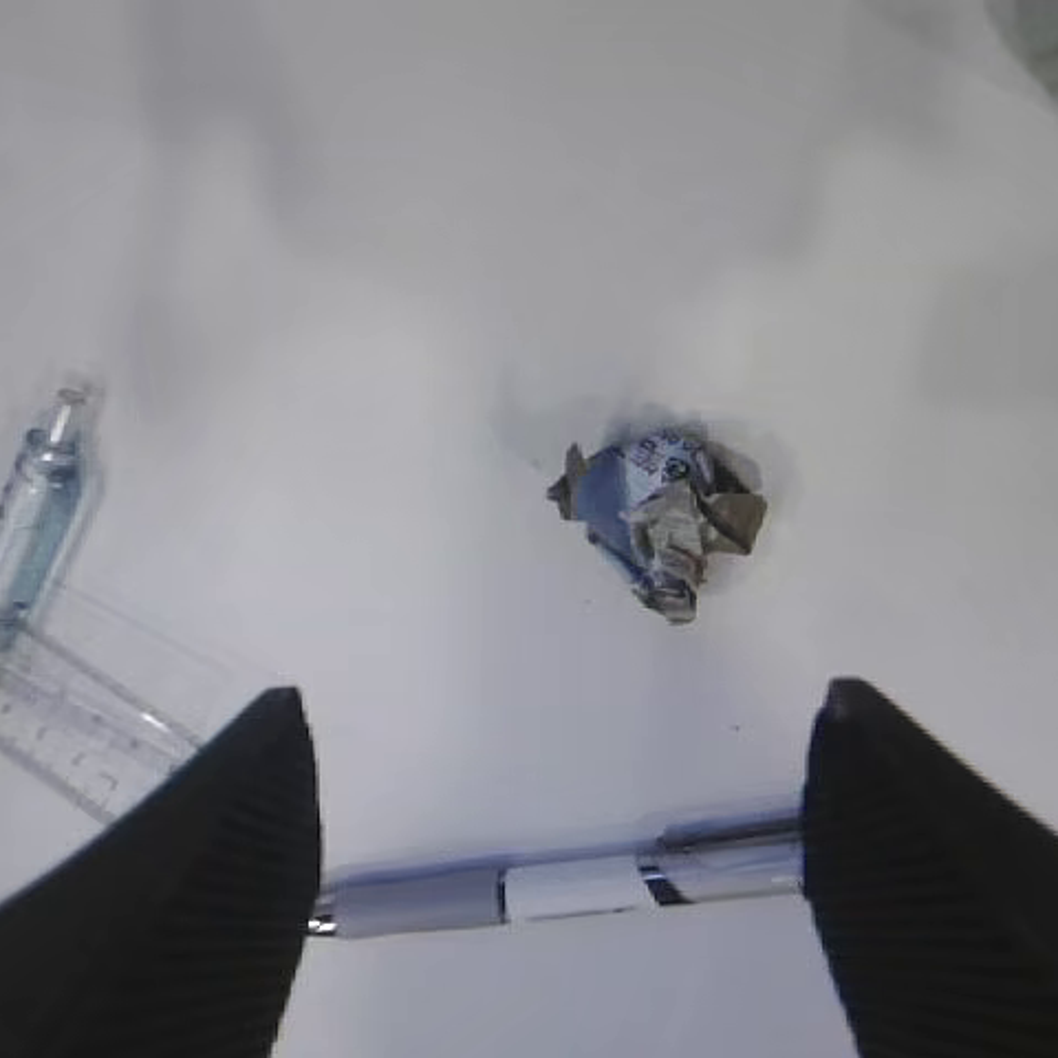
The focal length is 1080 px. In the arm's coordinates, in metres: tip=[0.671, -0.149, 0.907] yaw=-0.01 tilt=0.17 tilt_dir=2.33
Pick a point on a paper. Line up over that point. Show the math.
Paper: pixel (660, 514)
Where the gripper would land: (606, 460)
Error right in the picture ≈ 0.011 m
Error up in the picture ≈ -0.007 m
Picture right, in the arm's axes = (cos(yaw), sin(yaw)) = (cos(-0.01), sin(-0.01)) = (1.000, -0.010)
Picture up, in the arm's axes = (-sin(yaw), cos(yaw)) = (0.010, 1.000)
Move = error right × picture right + error up × picture up = 0.011 × (1.000, -0.010) + (-0.007) × (0.010, 1.000) = (0.011, -0.007) m
New position = tip + move = (0.671, -0.149) + (0.011, -0.007) = (0.682, -0.156) m
Distance to move = √(0.011² + (-0.007)²) = 0.013 m
Lined up before the move (within 0.02 m)? 0.013 < 0.02, so yes
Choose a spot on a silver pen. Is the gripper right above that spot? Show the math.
Silver pen: pixel (541, 893)
Where the gripper would land: (606, 460)
Error right in the picture ≈ -0.013 m
Error up in the picture ≈ -0.096 m
Picture right, in the arm's axes = (cos(yaw), sin(yaw)) = (cos(-0.01), sin(-0.01)) = (1.000, -0.010)
Picture up, in the arm's axes = (-sin(yaw), cos(yaw)) = (0.010, 1.000)
Move = error right × picture right + error up × picture up = -0.013 × (1.000, -0.010) + (-0.096) × (0.010, 1.000) = (-0.014, -0.096) m
New position = tip + move = (0.671, -0.149) + (-0.014, -0.096) = (0.657, -0.245) m
Distance to move = √((-0.014)² + (-0.096)²) = 0.097 m
Lined up (within 0.02 m)? 0.097 ≥ 0.02, so no
